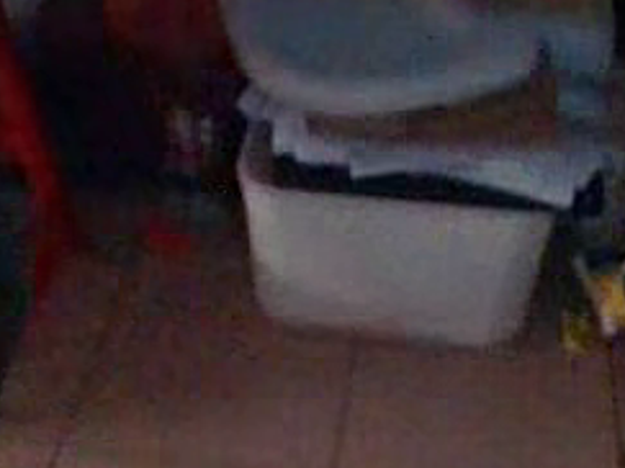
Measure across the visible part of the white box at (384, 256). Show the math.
Actual span ≈ 29.7 cm
Opposite edges: (247, 216), (528, 299)
Apparent span = √((528 - 247)² + (299 - 216)²) = 293 px
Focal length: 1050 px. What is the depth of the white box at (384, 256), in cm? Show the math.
Depth = focal length · actual span / apparent span = 1050 · 29.7 / 293 = 106.4 cm
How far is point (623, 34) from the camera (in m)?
1.111
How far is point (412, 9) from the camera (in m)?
1.051
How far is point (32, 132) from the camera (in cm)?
105.1
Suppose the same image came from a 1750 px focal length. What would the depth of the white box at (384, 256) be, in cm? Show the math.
Depth = focal length · actual span / apparent span = 1750 · 29.7 / 293 = 177.4 cm
